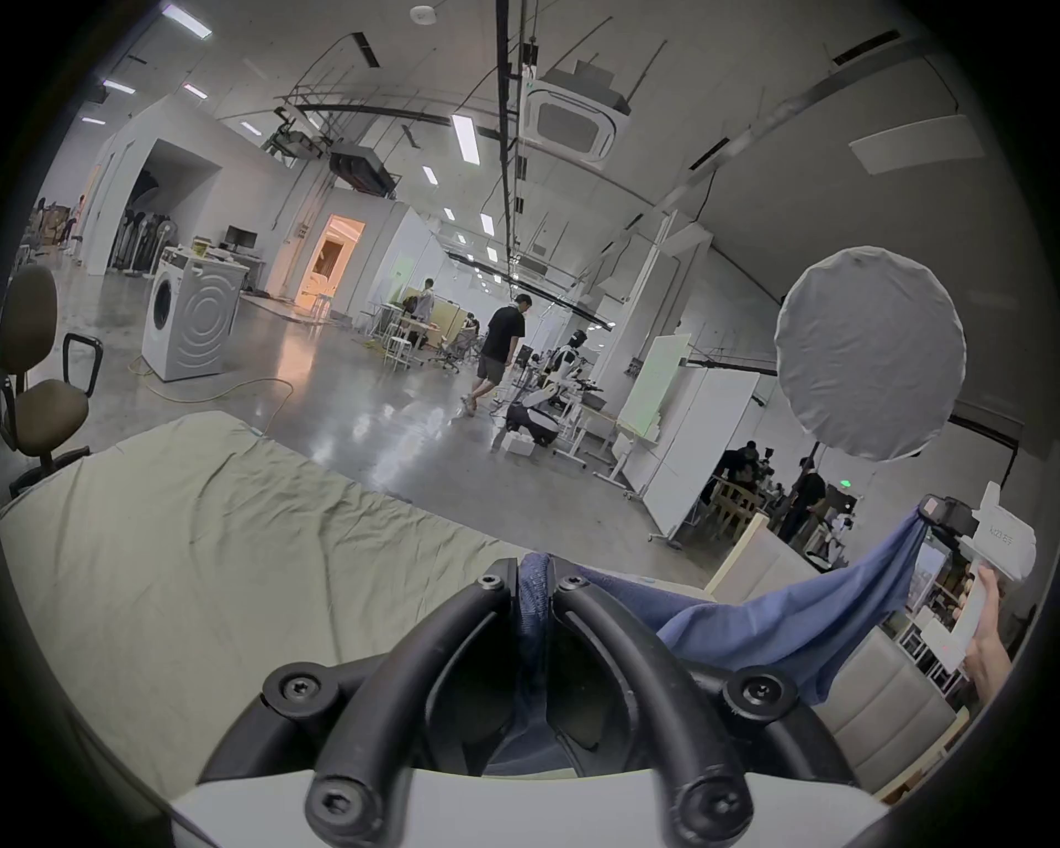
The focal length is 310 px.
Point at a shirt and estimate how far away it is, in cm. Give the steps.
Pixel: (505, 325)
Opposite edges: (496, 360), (514, 305)
Span in pixels = sqrt((514 - 496)**2 + (360 - 305)**2) = 58 px
Real span ~ 70.9 cm
Depth = focal length * real span / span in pixels = 310 * 70.9 / 58 = 378.9 cm
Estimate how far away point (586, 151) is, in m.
2.410
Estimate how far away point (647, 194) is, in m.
4.935
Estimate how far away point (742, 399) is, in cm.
236.6
